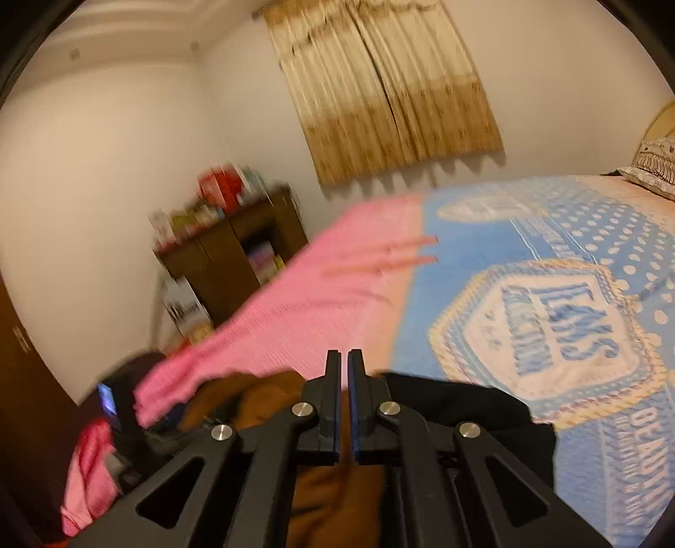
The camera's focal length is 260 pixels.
Give the pixel coordinates of a blue printed blanket. If it isn't there, say "NOT_FOUND". (549, 304)
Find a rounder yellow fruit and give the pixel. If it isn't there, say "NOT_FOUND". NOT_FOUND
